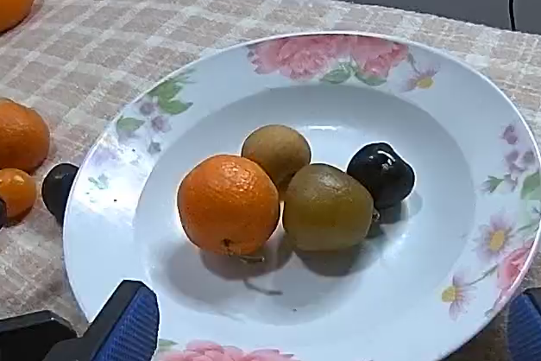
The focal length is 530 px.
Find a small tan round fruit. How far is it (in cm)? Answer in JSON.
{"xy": [279, 148], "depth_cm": 20.9}
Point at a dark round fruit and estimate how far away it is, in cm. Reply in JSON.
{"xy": [379, 168], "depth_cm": 20.1}
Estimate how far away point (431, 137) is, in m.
0.222
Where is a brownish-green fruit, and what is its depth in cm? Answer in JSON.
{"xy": [326, 215], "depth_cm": 18.0}
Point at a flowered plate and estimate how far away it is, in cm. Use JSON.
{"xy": [288, 328], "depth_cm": 17.3}
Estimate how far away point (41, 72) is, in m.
0.331
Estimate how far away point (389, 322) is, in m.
0.160
